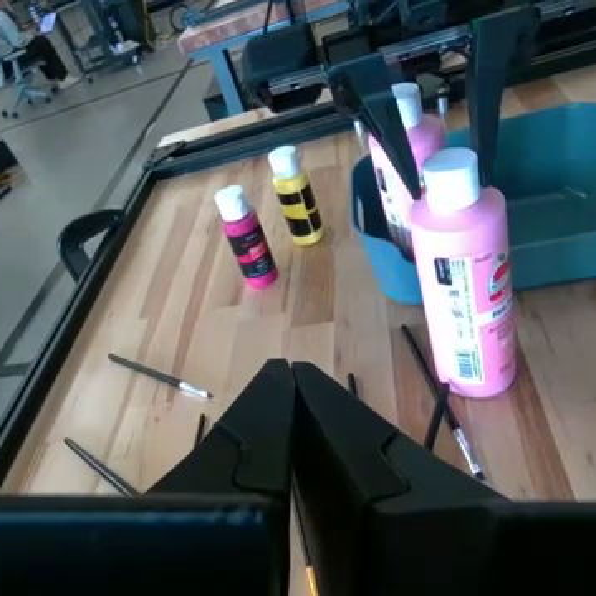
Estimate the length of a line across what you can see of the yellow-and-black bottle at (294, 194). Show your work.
True size ~ 10.2 cm
Endpoints: (278, 147), (312, 244)
Apparent size = sqrt((312 - 278)**2 + (244 - 147)**2) = 103 px
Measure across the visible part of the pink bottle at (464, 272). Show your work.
True size ~ 4.7 cm
Endpoints: (419, 277), (509, 269)
Apparent size = sqrt((509 - 419)**2 + (277 - 269)**2) = 90 px
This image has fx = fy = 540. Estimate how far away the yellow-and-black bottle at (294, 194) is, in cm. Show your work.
Distance from the camera = focal length * true size / apparent size = 540 * 10.2 / 103 = 53.5 cm
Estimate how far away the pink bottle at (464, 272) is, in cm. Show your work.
Distance from the camera = focal length * true size / apparent size = 540 * 4.7 / 90 = 28.2 cm
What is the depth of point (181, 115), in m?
3.943
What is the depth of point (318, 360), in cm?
42.4
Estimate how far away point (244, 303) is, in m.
0.512
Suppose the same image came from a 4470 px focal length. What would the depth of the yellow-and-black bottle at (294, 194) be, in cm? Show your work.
Distance from the camera = focal length * true size / apparent size = 4470 * 10.2 / 103 = 442.7 cm
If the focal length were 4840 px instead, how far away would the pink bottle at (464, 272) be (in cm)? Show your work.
Distance from the camera = focal length * true size / apparent size = 4840 * 4.7 / 90 = 252.8 cm
